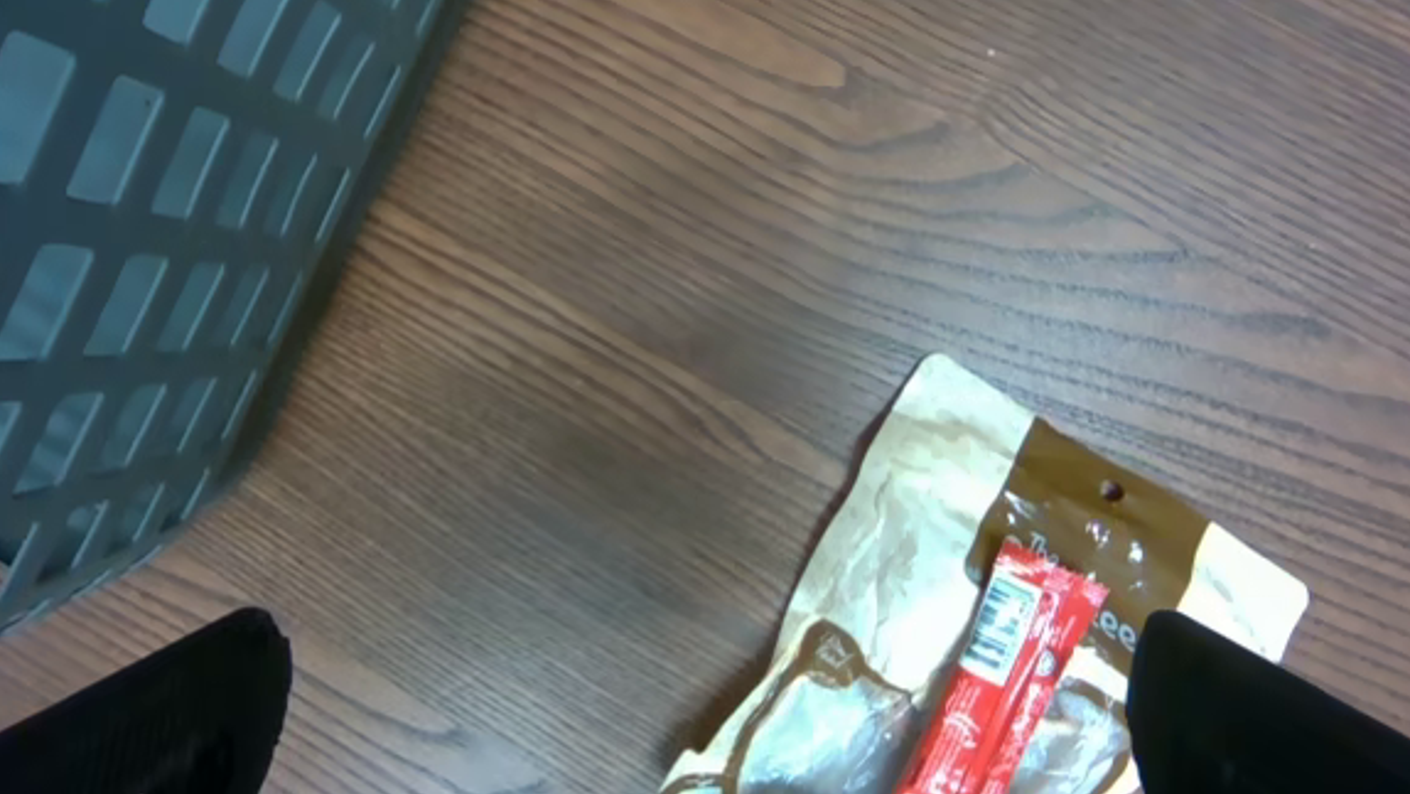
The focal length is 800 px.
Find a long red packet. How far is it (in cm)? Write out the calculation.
Position in the image: (1042, 601)
Edge pixels: (955, 679), (1038, 721)
Size in pixels = sqrt((1038 - 955)^2 + (721 - 679)^2) = 93 px
Real size ≈ 2.9 cm
Distance = focal length * real size / size in pixels = 800 * 2.9 / 93 = 24.9 cm
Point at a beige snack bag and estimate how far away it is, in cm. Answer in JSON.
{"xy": [976, 480], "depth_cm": 27.4}
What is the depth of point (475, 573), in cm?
30.1
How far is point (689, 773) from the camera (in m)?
0.294
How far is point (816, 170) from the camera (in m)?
0.286
